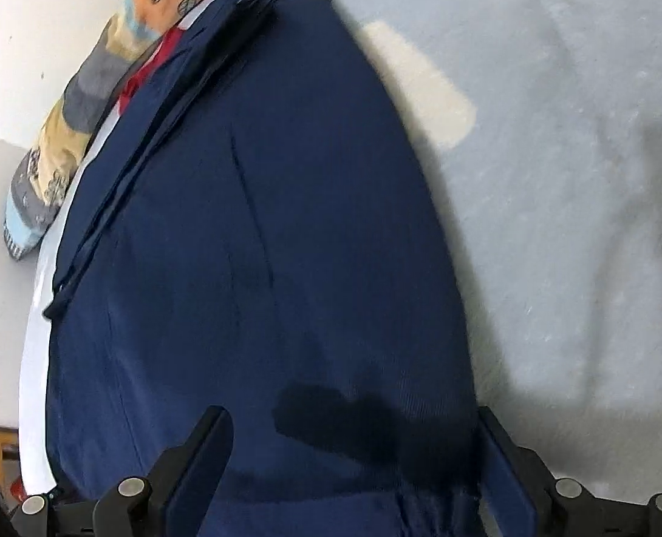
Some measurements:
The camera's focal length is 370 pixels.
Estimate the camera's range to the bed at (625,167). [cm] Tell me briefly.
In this image, the depth of the bed at (625,167) is roughly 8.2 centimetres.
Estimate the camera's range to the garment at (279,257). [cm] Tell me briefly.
In this image, the depth of the garment at (279,257) is roughly 15.8 centimetres.
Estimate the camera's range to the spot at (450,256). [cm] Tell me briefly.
In this image, the depth of the spot at (450,256) is roughly 11.3 centimetres.
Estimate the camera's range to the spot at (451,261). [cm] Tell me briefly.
In this image, the depth of the spot at (451,261) is roughly 11.2 centimetres.
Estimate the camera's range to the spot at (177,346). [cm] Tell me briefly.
In this image, the depth of the spot at (177,346) is roughly 19.4 centimetres.
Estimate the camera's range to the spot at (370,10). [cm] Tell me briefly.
In this image, the depth of the spot at (370,10) is roughly 17.9 centimetres.
